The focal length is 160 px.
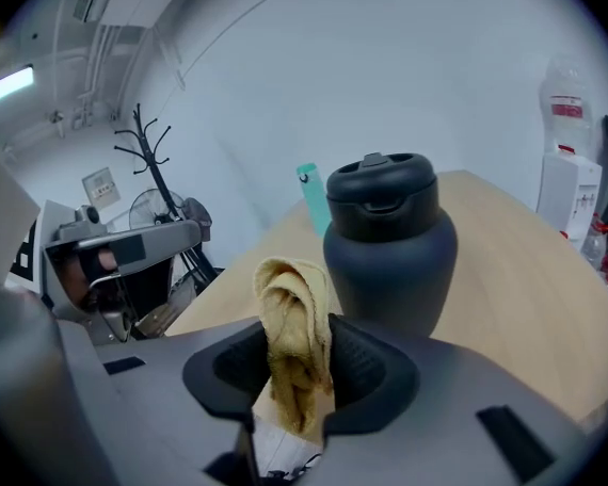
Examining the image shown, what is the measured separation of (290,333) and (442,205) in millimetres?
593

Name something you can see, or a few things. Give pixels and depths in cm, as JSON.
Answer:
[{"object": "kettle", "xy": [390, 245], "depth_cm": 10.5}, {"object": "yellow cloth", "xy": [294, 328], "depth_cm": 8.9}]

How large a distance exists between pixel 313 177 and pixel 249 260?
36.6cm

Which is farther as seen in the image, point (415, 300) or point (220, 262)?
point (220, 262)

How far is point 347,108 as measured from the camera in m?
0.697

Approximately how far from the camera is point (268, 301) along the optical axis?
9.4 cm

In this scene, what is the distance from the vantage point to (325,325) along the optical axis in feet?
0.297

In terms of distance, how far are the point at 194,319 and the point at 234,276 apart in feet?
0.588

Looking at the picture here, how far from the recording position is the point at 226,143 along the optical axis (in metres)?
1.083

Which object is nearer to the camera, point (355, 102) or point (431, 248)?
point (431, 248)

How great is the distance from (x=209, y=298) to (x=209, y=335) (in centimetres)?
45.0

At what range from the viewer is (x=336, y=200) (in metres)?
0.118

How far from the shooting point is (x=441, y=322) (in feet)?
0.577

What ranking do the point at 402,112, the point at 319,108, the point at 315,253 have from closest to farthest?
1. the point at 315,253
2. the point at 402,112
3. the point at 319,108

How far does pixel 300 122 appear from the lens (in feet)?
2.709

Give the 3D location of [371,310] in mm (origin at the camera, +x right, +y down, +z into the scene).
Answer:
(60, 60, 134)

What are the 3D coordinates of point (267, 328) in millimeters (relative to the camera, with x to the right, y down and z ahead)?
(-22, 52, 91)

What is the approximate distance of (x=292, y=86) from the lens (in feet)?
2.346
